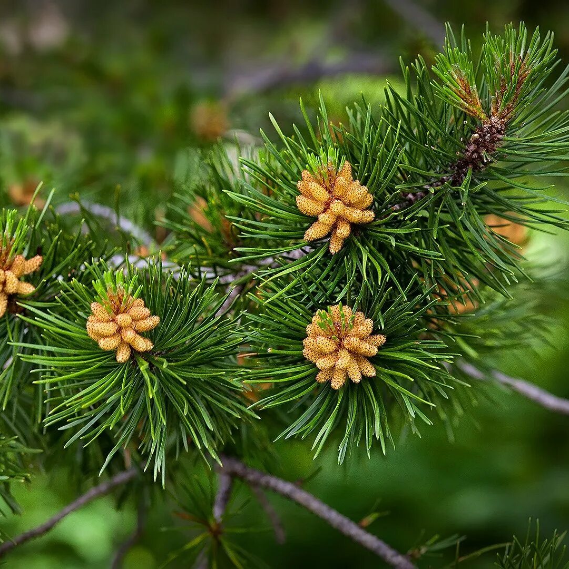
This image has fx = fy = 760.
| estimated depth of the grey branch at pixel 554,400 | 37.9 centimetres |
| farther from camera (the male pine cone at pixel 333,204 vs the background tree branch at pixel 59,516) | the background tree branch |
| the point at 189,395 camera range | 27.3 centimetres |
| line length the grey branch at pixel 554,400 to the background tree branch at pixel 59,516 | 24.7 centimetres |
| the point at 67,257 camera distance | 29.5 centimetres |
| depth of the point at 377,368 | 26.6 centimetres |
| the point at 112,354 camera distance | 26.9 centimetres |
